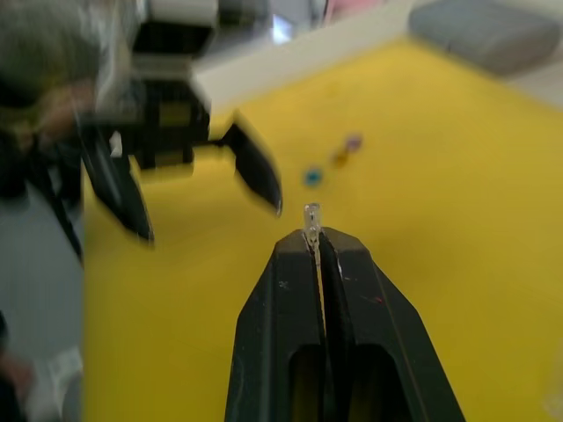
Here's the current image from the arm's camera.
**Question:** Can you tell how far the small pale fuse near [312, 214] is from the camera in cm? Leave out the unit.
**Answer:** 10.2

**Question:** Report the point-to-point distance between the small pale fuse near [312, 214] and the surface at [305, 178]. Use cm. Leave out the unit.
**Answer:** 26.4

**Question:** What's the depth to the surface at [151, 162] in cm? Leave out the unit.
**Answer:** 21.7

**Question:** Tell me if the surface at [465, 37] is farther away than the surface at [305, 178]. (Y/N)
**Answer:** Y

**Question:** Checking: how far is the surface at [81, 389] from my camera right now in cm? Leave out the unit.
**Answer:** 26.4

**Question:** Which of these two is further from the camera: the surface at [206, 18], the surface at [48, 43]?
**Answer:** surface at [48, 43]

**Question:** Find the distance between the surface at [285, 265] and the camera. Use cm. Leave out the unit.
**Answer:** 7.2

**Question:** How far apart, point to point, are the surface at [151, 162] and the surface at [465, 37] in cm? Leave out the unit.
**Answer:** 48.1

